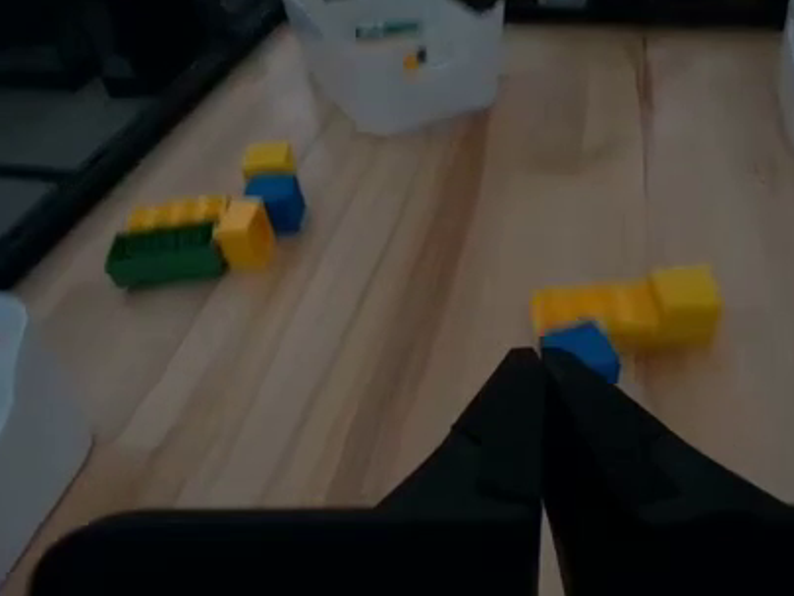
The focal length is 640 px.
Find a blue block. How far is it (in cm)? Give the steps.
Pixel: (592, 343)
Edges: (559, 330), (620, 361)
Size in the image = sqrt((620 - 559)^2 + (361 - 330)^2) = 68 px
Real size: about 3.2 cm
Depth = focal length * real size / size in the image = 640 * 3.2 / 68 = 30.1 cm
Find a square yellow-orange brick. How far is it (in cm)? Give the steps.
Pixel: (242, 237)
Edges: (243, 199), (243, 268)
Size in the image = 268 - 199 = 69 px
Real size: about 4.3 cm
Depth = focal length * real size / size in the image = 640 * 4.3 / 69 = 39.9 cm
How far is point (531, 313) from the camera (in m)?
0.330
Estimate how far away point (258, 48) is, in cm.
64.6
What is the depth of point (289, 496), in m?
0.284
